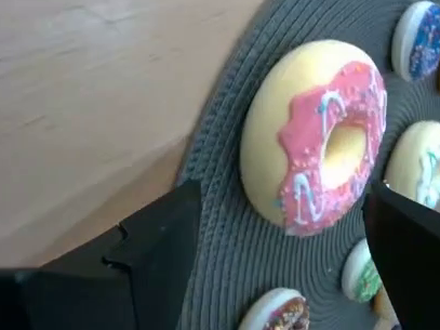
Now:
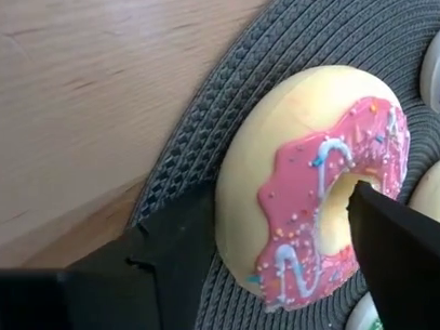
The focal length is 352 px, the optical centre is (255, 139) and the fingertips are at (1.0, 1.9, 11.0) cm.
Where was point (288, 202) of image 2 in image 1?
[301, 139]
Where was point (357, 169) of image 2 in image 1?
[348, 119]
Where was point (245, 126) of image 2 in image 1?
[263, 87]
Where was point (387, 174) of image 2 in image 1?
[371, 125]
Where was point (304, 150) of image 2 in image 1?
[311, 100]
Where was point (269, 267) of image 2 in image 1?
[289, 192]
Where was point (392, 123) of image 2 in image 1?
[373, 83]
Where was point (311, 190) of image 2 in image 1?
[318, 131]
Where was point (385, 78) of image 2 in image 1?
[364, 51]
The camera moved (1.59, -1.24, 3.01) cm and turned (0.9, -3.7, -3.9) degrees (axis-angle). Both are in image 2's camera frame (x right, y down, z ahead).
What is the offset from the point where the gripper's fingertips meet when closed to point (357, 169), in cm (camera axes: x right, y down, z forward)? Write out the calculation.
Match in image 1: (348, 119)
Lens distortion: small
With the camera's turn undone = (348, 119) rotated by (-0.9, 3.7, 3.9) degrees = (374, 131)
Shift in y = 131 - 169 = -38 px
Pixels from centre = 131 - 139 = -8 px
Depth = (focal length * move down - pixels from centre * move ahead) / shift = (352 * (-1.24) - (-8) * 3.01) / (-38) = (-436.48 - (-24.08)) / (-38) = -412.4 / (-38) = 10.9 cm
Right of the camera = (x - centre x) * depth / focal length = (357 - 255) * 10.9 / 352 = 3.2 cm
Down from the camera = (y - centre y) * depth / focal length = (169 - 139) * 10.9 / 352 = 0.9 cm
From the fingertips = (right, down, depth) - fingertips = (3.2, 0.9, 10.9) - (1.0, 1.9, 11.0) = (2.2, -1.0, -0.1) cm
Between the fingers? maybe
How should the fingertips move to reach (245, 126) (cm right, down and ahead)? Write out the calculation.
Match in image 1: (263, 87)
Lens distortion: small
With the camera's turn undone = (263, 87) rotated by (-0.9, 3.7, 3.9) degrees = (289, 94)
Shift in x = 289 - 245 = 44 px
Pixels from centre = 289 - 255 = 34 px
Depth = (focal length * move right - pixels from centre * move ahead) / shift = (352 * 1.59 - 34 * 3.01) / 44 = (559.68 - 102.34) / 44 = 457.34 / 44 = 10.4 cm
Right of the camera = (x - centre x) * depth / focal length = (245 - 255) * 10.4 / 352 = -0.3 cm
Down from the camera = (y - centre y) * depth / focal length = (126 - 139) * 10.4 / 352 = -0.4 cm
From the fingertips = (right, down, depth) - fingertips = (-0.3, -0.4, 10.4) - (1.0, 1.9, 11.0) = (-1.3, -2.3, -0.6) cm
Between the fingers? no
